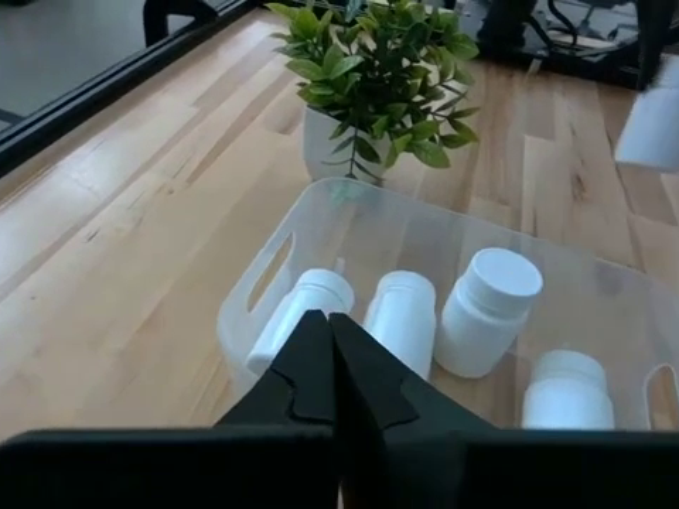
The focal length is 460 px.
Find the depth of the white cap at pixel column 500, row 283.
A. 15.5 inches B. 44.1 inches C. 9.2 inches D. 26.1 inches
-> C
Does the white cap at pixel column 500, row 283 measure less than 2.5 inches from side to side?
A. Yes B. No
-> A
